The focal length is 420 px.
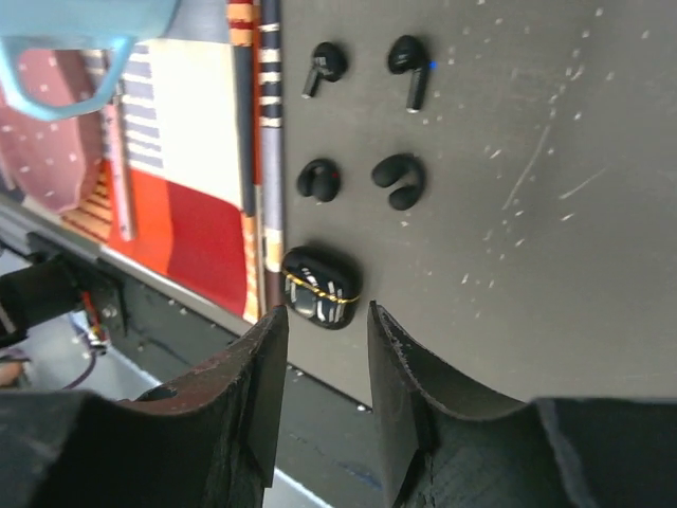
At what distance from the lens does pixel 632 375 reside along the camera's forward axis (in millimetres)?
178

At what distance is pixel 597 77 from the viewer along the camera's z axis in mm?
150

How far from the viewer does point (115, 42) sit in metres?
0.230

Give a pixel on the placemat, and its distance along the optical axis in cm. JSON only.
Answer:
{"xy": [201, 212], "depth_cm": 30.3}

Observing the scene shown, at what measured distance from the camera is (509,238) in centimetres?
18.8

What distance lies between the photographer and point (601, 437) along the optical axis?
1.28 inches

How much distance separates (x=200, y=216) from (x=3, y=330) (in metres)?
0.248

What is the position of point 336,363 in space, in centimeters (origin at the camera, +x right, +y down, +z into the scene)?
(-0.1, 7.2, 28.1)

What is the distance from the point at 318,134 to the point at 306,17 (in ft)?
0.188

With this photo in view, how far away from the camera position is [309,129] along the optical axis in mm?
228

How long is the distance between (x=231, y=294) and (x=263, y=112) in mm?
135

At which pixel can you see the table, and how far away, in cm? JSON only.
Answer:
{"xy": [529, 264], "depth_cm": 18.7}

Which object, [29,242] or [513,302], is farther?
[29,242]

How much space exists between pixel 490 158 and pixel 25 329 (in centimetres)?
46.9

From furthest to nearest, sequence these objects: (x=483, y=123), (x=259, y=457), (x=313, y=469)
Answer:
(x=313, y=469)
(x=483, y=123)
(x=259, y=457)

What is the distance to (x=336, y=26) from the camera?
0.199 metres

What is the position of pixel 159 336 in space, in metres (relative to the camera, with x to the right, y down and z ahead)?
(-0.177, 0.077, 0.407)

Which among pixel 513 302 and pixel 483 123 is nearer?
pixel 483 123

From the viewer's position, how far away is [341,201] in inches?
9.16
